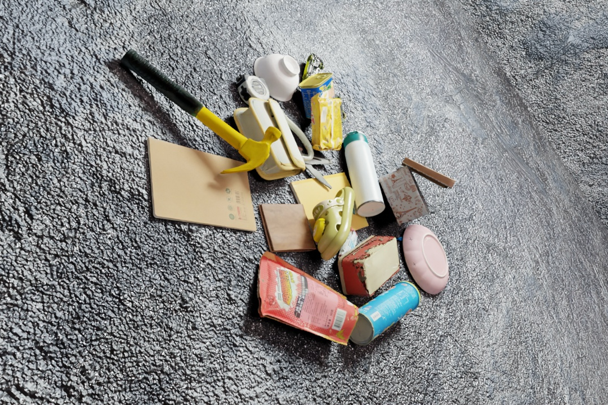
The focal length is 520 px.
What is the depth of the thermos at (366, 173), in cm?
125.7
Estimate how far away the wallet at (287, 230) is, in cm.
102.4
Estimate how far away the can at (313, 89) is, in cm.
124.1
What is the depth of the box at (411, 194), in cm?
128.7
